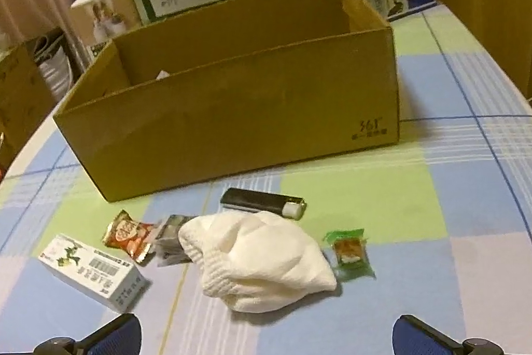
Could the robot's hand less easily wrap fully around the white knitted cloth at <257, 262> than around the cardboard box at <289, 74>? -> no
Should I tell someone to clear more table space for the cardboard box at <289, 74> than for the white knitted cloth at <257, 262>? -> yes
